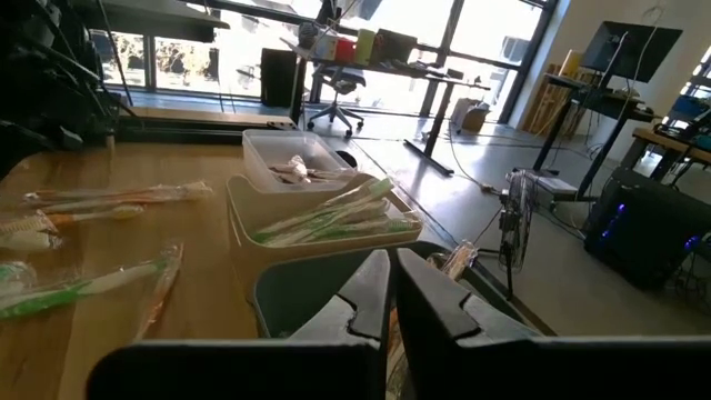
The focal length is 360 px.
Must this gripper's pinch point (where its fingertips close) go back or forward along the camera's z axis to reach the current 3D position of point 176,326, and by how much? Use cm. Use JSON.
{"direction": "forward", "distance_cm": 19.8}

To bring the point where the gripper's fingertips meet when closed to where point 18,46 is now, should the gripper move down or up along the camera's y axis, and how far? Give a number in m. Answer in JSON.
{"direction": "up", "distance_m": 0.160}

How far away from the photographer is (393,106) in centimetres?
431.9

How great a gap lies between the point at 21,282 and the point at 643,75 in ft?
10.808

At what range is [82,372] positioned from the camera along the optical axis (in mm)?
257

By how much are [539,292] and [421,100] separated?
3093 mm

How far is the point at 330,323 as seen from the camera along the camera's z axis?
0.063 m

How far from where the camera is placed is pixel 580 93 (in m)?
2.854

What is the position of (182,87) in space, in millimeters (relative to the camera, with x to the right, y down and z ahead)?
(-1678, -1061, 3349)

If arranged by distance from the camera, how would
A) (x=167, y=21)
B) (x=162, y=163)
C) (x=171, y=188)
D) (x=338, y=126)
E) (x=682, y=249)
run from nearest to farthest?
(x=171, y=188), (x=162, y=163), (x=167, y=21), (x=682, y=249), (x=338, y=126)

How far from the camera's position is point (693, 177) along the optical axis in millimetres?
2893

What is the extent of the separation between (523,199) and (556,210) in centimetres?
141.8

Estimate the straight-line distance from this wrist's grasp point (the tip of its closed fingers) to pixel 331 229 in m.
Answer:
0.299

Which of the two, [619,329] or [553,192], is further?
[553,192]

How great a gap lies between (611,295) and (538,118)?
352.9cm

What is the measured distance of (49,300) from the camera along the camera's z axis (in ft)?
0.955

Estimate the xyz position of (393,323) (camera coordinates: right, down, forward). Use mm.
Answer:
(26, 102, 299)

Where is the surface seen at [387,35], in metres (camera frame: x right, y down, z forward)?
(0.163, -1.107, 2.403)

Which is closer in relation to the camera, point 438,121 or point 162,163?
point 162,163

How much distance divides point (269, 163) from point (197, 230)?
0.193m

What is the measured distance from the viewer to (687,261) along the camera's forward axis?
2540 millimetres

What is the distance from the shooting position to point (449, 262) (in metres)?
0.339

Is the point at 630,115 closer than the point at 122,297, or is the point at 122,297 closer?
the point at 122,297

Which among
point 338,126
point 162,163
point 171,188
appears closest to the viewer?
point 171,188

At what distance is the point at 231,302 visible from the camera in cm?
34.5

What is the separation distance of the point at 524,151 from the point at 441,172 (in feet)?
6.080

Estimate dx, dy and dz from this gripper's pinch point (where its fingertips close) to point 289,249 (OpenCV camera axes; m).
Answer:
(-0.073, 0.023, 0.200)
